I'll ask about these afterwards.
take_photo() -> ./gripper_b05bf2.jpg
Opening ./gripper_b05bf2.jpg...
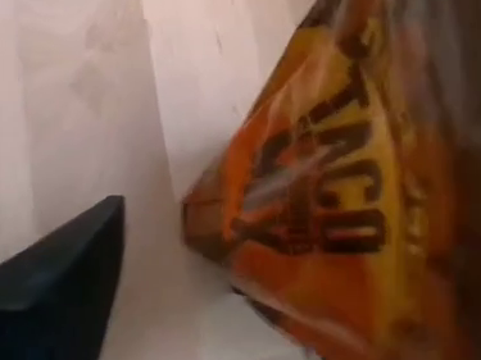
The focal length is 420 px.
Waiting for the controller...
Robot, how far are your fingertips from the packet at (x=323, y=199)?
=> 0.039 m
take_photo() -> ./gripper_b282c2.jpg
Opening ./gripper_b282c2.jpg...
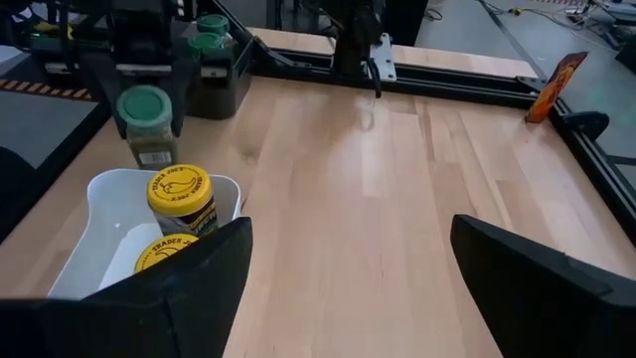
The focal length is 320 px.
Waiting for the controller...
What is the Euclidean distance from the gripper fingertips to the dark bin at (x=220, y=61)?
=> 0.355 m
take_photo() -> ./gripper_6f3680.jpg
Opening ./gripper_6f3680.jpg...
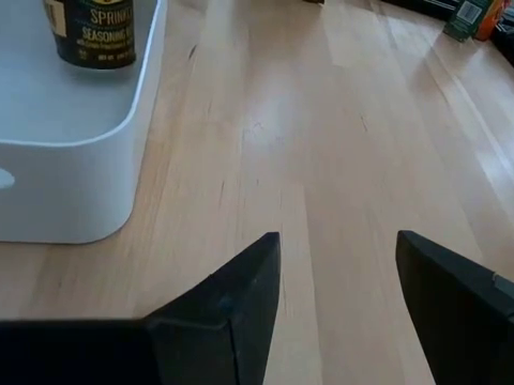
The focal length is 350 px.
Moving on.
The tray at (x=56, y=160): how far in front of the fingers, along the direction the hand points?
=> 0.033 m
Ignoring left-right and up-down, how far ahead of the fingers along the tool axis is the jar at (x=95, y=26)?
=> 0.145 m
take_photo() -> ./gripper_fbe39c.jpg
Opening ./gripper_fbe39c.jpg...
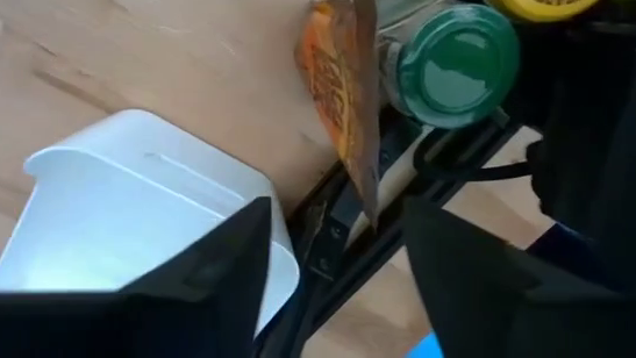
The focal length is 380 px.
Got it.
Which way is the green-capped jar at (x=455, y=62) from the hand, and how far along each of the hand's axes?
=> right 0.040 m; up 0.038 m; forward 0.034 m
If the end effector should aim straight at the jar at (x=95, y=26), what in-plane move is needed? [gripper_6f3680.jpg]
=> left 0.140 m; up 0.077 m
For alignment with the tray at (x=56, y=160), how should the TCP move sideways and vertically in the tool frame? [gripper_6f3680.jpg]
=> left 0.105 m; up 0.020 m
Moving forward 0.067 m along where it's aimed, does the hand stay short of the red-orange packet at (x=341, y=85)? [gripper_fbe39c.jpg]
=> no
